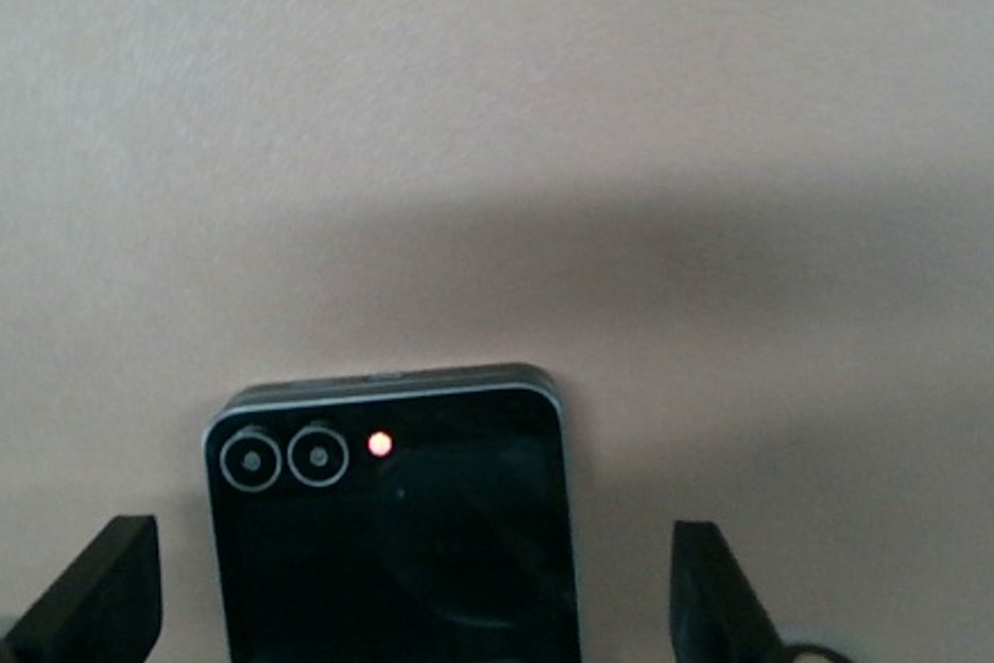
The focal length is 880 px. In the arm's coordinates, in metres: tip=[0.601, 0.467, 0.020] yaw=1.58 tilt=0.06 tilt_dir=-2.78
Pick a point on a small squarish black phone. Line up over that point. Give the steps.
Small squarish black phone: at (390, 573)
Where the gripper would land: (427, 517)
Offset right in the image ≈ -0.007 m
Offset up in the image ≈ -0.012 m
Image right, in the arm's axes = (cos(yaw), sin(yaw)) = (cos(1.58), sin(1.58)) = (-0.009, 1.000)
Image up, in the arm's axes = (-sin(yaw), cos(yaw)) = (-1.000, -0.009)
Move = offset right × image right + offset up × image up = -0.007 × (-0.009, 1.000) + (-0.012) × (-1.000, -0.009) = (0.012, -0.007) m
New position = tip + move = (0.601, 0.467) + (0.012, -0.007) = (0.613, 0.460) m
Length of the move = √(0.012² + (-0.007)²) = 0.014 m
Lined up before moving (within 0.02 m)? 0.014 < 0.02, so yes
